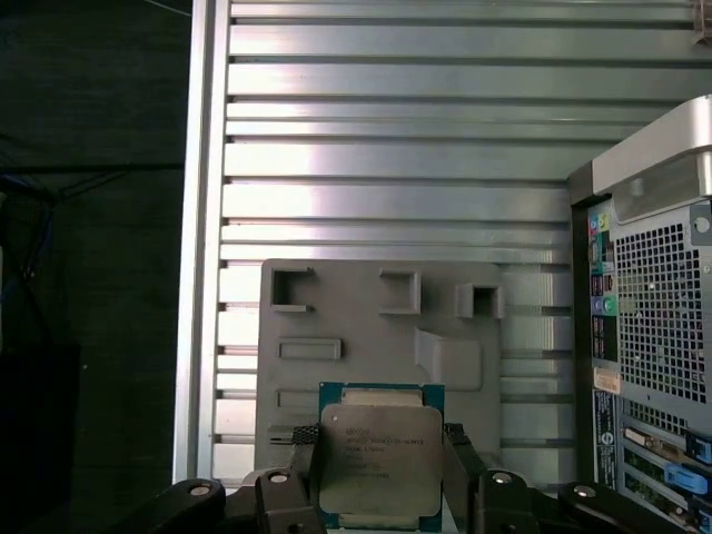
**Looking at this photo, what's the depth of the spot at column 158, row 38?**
It's 1313 mm away.

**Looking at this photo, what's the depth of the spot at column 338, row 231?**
It's 414 mm away.

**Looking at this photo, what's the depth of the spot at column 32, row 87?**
It's 1307 mm away.

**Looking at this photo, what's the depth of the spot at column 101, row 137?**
It's 1285 mm away.

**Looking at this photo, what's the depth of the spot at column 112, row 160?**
It's 1277 mm away.

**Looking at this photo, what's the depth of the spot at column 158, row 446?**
It's 1210 mm away.

